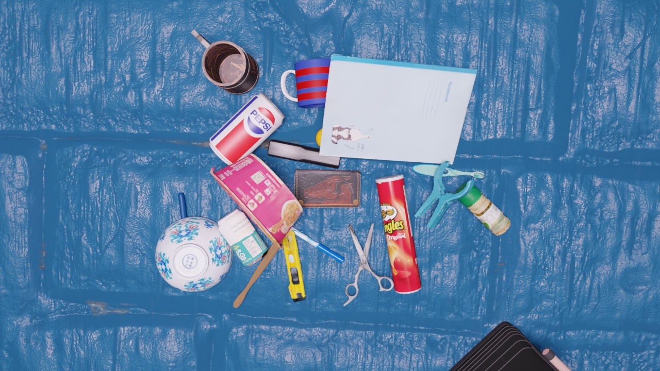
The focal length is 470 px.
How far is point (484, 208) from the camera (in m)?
0.851
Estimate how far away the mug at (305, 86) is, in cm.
85.1
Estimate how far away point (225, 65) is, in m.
0.788
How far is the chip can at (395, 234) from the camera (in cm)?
87.6
